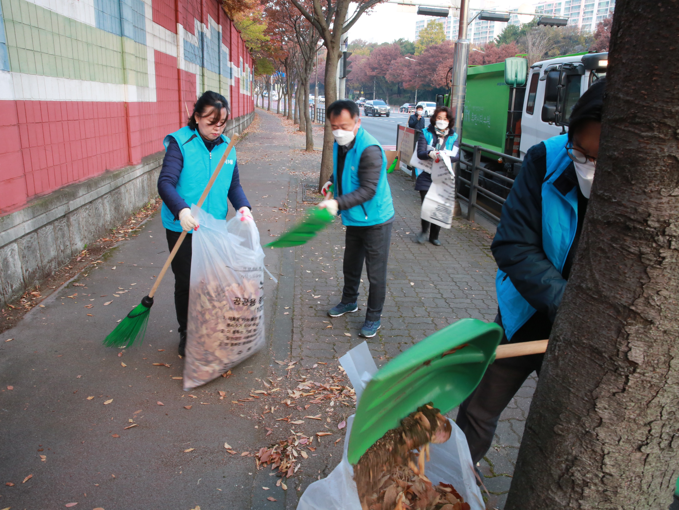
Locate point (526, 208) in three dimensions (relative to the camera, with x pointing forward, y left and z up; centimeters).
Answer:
(199, -72, 18)

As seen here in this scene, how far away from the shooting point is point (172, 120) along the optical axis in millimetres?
11185

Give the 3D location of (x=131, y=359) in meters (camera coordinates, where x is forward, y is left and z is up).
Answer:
(3.80, 1.55, -0.77)

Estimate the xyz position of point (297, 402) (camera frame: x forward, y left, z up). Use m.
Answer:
(3.39, 0.28, -0.97)

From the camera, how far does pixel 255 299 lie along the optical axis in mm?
3460

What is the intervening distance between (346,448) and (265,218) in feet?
23.4

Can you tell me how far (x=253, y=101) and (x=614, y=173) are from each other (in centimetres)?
4531

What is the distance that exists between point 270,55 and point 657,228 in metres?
36.8

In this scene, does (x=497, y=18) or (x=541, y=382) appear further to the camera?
(x=497, y=18)

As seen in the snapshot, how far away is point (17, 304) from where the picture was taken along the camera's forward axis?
4489mm

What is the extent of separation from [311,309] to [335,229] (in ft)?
10.7

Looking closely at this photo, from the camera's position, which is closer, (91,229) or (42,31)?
(42,31)

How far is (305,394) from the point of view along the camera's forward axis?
347cm

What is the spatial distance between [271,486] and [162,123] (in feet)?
29.9

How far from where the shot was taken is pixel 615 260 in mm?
1247

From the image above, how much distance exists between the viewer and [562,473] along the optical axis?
1.38 meters

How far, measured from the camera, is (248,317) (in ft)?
11.3

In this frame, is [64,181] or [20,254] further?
[64,181]

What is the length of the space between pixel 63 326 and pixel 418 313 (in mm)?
3115

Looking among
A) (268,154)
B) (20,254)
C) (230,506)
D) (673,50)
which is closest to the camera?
(673,50)

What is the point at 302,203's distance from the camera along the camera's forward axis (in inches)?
383

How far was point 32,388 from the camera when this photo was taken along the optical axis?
3.33m

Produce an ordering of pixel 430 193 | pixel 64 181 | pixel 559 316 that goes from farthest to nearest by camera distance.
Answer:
pixel 430 193, pixel 64 181, pixel 559 316
